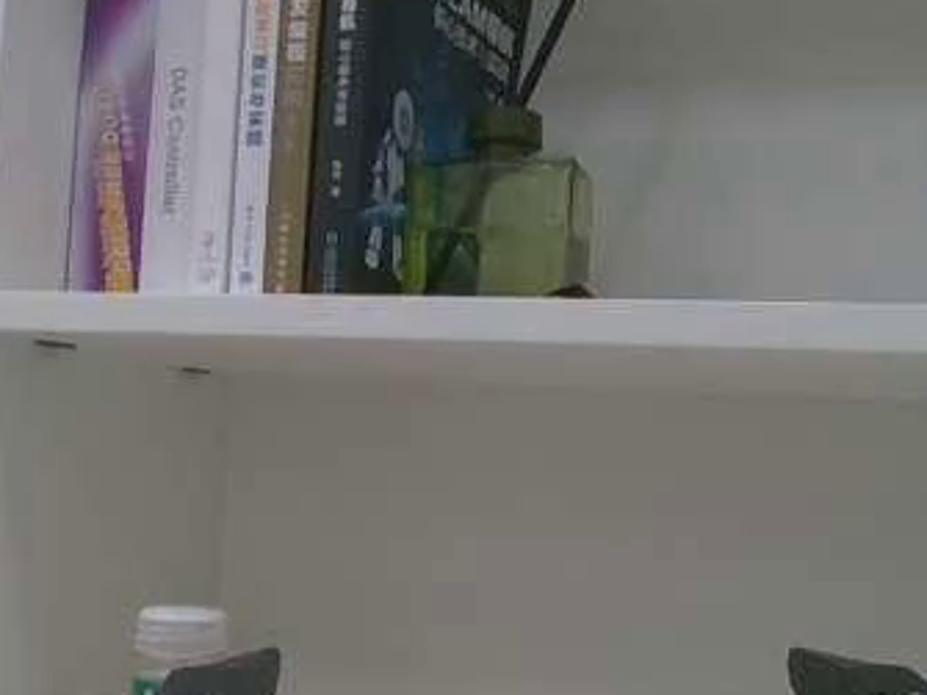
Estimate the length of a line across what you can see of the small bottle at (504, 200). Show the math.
True size ≈ 9.4 cm
Endpoints: (408, 200), (590, 200)
Size in the image = 590 − 408 = 182 px
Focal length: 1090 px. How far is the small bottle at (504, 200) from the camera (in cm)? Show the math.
Depth = focal length × true size / size in the image = 1090 × 9.4 / 182 = 56.3 cm
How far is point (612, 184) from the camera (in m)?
0.669
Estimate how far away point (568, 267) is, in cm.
54.8
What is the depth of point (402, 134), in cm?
55.4
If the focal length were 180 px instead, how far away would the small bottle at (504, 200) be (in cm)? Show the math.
Depth = focal length × true size / size in the image = 180 × 9.4 / 182 = 9.3 cm
